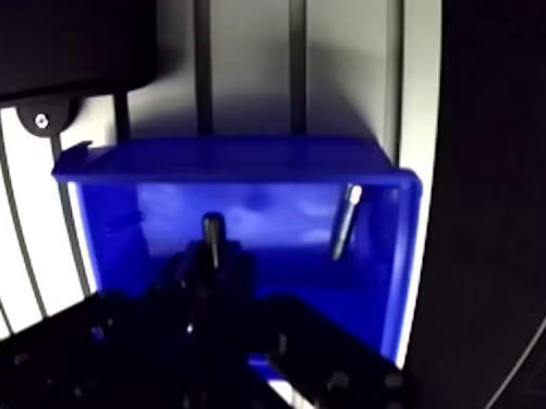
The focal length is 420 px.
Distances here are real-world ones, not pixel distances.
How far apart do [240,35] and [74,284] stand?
0.204 metres

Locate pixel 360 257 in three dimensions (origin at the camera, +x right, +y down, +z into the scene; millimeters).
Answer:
(49, 30, 233)

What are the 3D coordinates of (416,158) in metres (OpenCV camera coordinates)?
(0.078, -0.025, 0.217)

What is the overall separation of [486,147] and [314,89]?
3.312 feet

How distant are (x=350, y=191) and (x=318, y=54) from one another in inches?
2.86

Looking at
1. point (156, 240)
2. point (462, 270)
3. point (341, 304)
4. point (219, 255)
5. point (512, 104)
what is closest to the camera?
point (219, 255)

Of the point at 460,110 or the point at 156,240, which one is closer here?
the point at 156,240

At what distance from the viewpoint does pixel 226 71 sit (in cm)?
21.1

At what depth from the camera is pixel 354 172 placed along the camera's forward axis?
0.153m

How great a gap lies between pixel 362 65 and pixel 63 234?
21.5cm

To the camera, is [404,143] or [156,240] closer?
[404,143]

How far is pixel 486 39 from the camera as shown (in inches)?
36.60

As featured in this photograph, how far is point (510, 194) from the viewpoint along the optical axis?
108.6 centimetres

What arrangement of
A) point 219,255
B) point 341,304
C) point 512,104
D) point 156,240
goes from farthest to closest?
point 512,104 > point 156,240 > point 341,304 > point 219,255

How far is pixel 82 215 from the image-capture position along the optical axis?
0.207 m

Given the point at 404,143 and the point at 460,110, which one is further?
the point at 460,110

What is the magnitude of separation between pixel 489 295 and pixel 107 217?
1322mm

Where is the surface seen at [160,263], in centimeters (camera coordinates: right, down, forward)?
(-7.1, 3.7, 25.6)

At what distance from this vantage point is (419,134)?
21.2cm

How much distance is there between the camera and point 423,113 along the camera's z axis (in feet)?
0.681

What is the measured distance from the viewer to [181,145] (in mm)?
208

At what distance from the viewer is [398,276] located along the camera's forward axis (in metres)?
0.164

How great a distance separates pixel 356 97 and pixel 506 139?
1.024m
